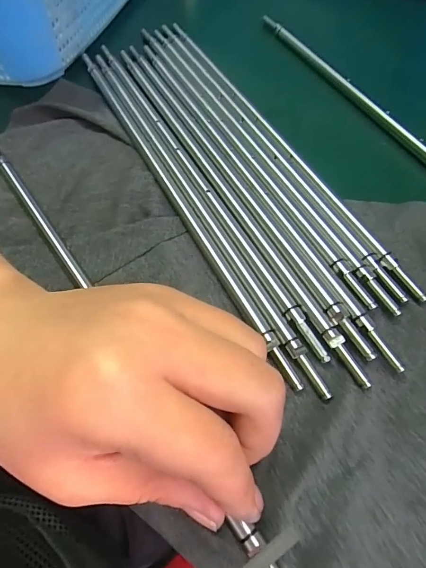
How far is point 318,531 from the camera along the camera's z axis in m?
0.128

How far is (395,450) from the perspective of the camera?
0.143 m

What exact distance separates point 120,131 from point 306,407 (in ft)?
0.633

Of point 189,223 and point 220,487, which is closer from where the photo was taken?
point 220,487

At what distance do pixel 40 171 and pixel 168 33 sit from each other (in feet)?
0.515

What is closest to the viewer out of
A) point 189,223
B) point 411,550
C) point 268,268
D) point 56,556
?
point 411,550

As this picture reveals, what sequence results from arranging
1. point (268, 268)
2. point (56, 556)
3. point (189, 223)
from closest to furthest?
point (268, 268) → point (189, 223) → point (56, 556)

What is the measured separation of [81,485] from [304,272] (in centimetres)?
12.2

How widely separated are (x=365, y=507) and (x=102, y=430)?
0.323ft

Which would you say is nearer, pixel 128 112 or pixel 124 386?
pixel 124 386

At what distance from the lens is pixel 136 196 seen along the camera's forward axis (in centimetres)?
20.9

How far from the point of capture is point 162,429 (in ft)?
0.323

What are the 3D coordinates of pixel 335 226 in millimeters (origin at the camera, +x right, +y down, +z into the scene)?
(62, -29, 189)

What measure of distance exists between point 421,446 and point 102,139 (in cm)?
23.8

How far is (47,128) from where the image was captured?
0.788 ft

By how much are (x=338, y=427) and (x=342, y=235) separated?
0.091m

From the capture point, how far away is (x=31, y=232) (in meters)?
0.204

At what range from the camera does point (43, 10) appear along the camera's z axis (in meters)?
0.235

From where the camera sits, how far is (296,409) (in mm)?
151

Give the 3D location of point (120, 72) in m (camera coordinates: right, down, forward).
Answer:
(-0.066, -0.151, 0.265)

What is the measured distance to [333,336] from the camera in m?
0.158

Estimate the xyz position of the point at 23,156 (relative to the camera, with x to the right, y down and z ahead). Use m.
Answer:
(-0.118, -0.079, 0.231)

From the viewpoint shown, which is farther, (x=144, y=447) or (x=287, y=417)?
(x=287, y=417)
